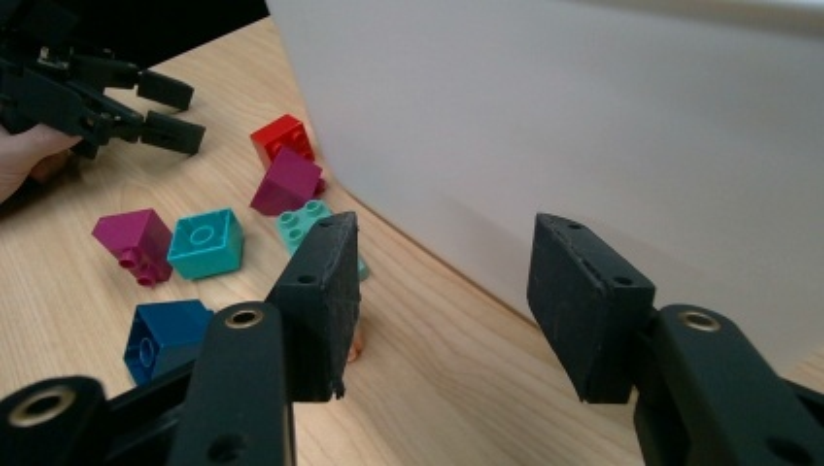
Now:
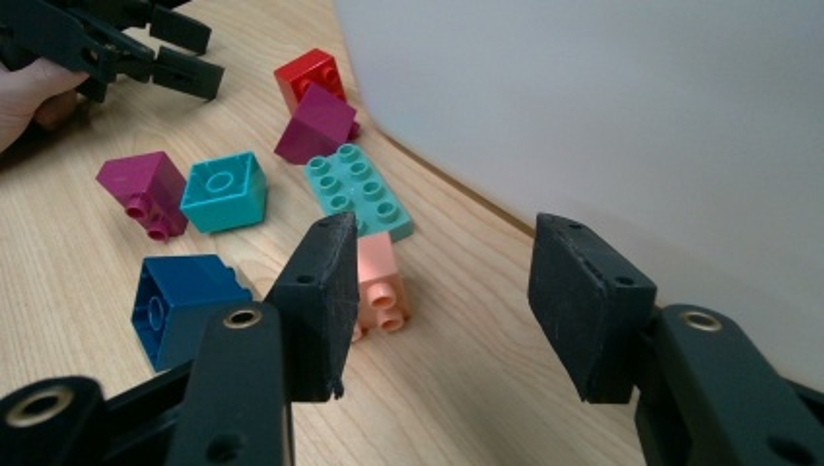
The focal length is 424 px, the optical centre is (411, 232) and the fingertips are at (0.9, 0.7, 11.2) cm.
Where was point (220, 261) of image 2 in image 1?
[202, 305]
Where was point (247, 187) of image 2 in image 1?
[226, 239]
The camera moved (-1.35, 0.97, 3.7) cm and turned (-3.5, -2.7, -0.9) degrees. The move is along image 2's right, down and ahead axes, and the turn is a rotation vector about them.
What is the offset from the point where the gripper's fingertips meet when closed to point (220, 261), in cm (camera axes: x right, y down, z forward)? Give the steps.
Match in image 1: (202, 305)
Lens distortion: small, but the shift is too small to rely on once the turn is undone
Depth ≈ 17.9 cm
Right of the camera = (x − centre x) × depth / focal length = (220 − 411) × 17.9 / 424 = -8.1 cm
Down from the camera = (y − centre y) × depth / focal length = (261 − 232) × 17.9 / 424 = 1.2 cm
Offset = (right, down, depth) − fingertips = (-8.1, 1.2, 17.9) − (0.9, 0.7, 11.2) = (-9.0, 0.5, 6.7) cm
Between the fingers? no
